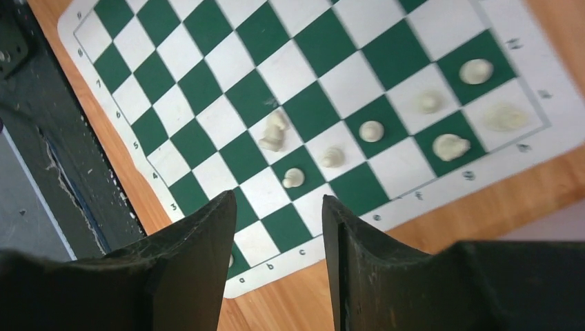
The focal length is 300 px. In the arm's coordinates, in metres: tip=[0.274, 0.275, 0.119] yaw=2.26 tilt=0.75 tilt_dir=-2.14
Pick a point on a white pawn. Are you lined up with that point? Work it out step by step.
White pawn: at (370, 129)
Where the gripper would land if it went straight down: (318, 164)
Gap right in the picture ≈ 0.042 m
Gap up in the picture ≈ 0.030 m
Picture right, in the arm's axes = (cos(yaw), sin(yaw)) = (cos(2.26), sin(2.26)) = (-0.636, 0.772)
Picture up, in the arm's axes = (-sin(yaw), cos(yaw)) = (-0.772, -0.636)
Move = gap right × picture right + gap up × picture up = 0.042 × (-0.636, 0.772) + 0.030 × (-0.772, -0.636) = (-0.050, 0.013) m
Goal = tip + move = (0.274, 0.275) + (-0.050, 0.013) = (0.224, 0.288) m
Length of the move = √((-0.050)² + 0.013²) = 0.052 m
Lined up (within 0.02 m)? 0.052 ≥ 0.02, so no
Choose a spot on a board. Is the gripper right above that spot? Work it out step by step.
Board: at (192, 65)
Where the gripper would land if it went straight down: (318, 164)
Gap right in the picture ≈ -0.114 m
Gap up in the picture ≈ 0.085 m
Picture right, in the arm's axes = (cos(yaw), sin(yaw)) = (cos(2.26), sin(2.26)) = (-0.636, 0.772)
Picture up, in the arm's axes = (-sin(yaw), cos(yaw)) = (-0.772, -0.636)
Move = gap right × picture right + gap up × picture up = -0.114 × (-0.636, 0.772) + 0.085 × (-0.772, -0.636) = (0.007, -0.142) m
Goal = tip + move = (0.274, 0.275) + (0.007, -0.142) = (0.281, 0.133) m
Length of the move = √(0.007² + (-0.142)²) = 0.142 m
Lined up (within 0.02 m)? 0.142 ≥ 0.02, so no
